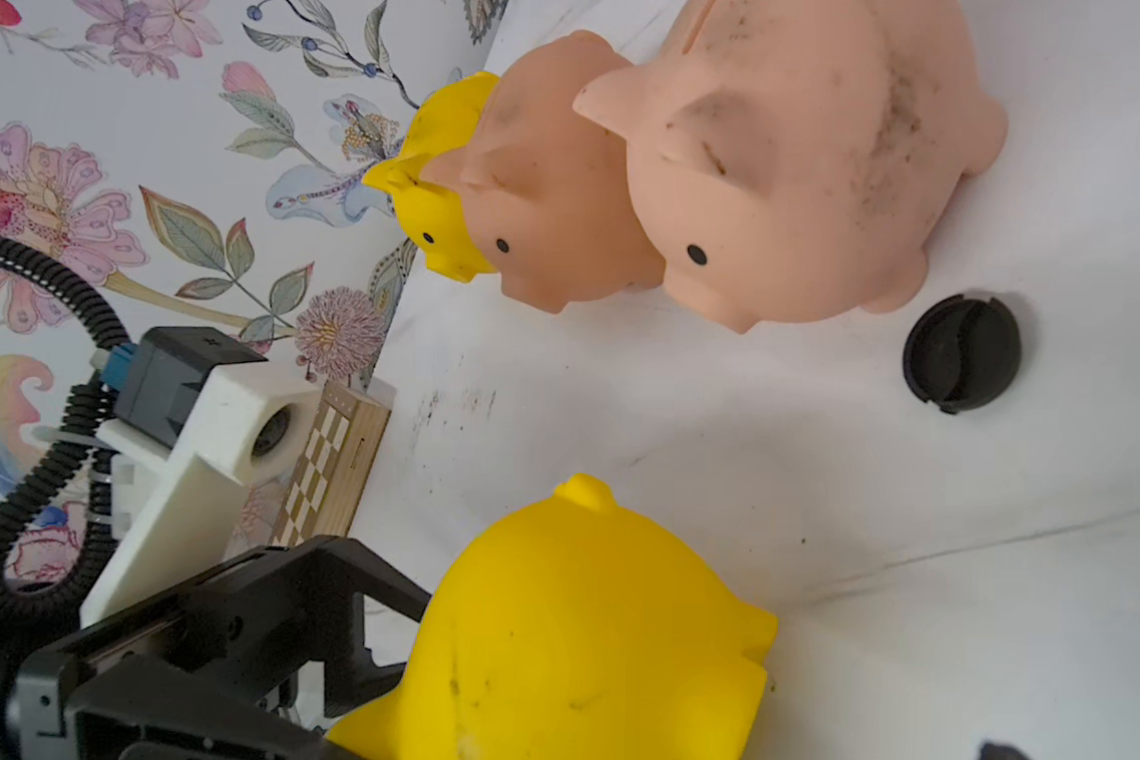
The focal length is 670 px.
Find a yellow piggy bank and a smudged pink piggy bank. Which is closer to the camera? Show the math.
Yellow piggy bank: pixel (563, 723), depth: about 15.4 cm
Smudged pink piggy bank: pixel (804, 121), depth: about 17.6 cm
Depths: 15.4 < 17.6
Answer: yellow piggy bank
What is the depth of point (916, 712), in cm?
19.3
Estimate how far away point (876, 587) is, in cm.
21.3
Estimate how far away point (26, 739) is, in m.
0.162
